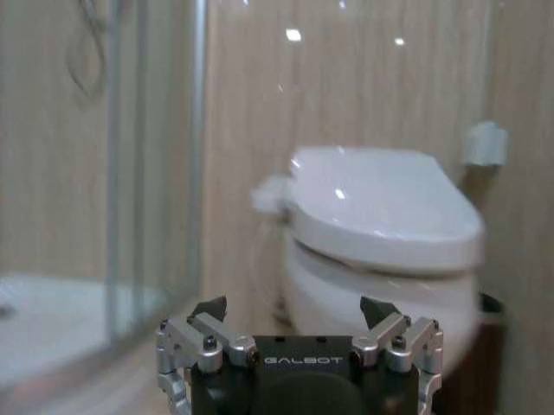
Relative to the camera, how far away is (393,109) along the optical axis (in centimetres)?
109.9

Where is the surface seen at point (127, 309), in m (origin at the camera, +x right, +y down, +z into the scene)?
(-0.441, 0.217, 0.794)

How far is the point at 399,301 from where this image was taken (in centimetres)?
42.2

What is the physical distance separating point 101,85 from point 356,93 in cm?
105.2

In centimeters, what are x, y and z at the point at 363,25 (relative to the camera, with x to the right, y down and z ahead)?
(31.5, -53.2, 109.2)

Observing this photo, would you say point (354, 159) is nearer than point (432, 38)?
Yes

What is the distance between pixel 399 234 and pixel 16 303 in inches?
56.39

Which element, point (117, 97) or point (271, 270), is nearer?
point (117, 97)

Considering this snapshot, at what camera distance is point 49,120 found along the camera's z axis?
120.1 cm

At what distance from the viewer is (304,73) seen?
3.677ft

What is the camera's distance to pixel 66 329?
0.988 metres

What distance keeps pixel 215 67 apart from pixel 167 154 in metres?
0.337

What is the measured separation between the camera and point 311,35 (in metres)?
1.111

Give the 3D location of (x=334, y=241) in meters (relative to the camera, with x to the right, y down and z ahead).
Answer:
(0.085, 0.040, 0.450)

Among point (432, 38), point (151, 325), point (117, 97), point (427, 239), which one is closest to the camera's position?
point (427, 239)

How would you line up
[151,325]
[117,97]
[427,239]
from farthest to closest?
[151,325] > [117,97] > [427,239]

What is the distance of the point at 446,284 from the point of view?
1.409 ft

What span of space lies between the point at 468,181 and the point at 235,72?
3.169 feet

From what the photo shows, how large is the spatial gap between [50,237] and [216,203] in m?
0.762

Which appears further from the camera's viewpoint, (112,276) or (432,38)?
(432,38)

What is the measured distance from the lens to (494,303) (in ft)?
2.896

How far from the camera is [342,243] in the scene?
44.0 centimetres

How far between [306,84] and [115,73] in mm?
676
